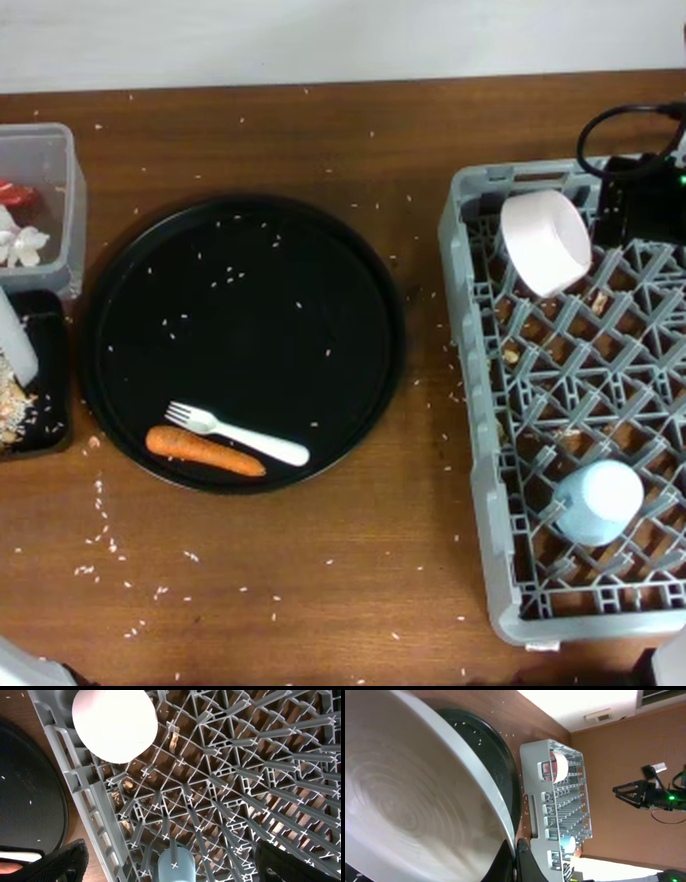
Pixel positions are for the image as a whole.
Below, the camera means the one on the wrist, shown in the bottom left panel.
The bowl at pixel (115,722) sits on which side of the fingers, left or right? left
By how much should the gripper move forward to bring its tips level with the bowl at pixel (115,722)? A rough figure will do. 15 centimetres
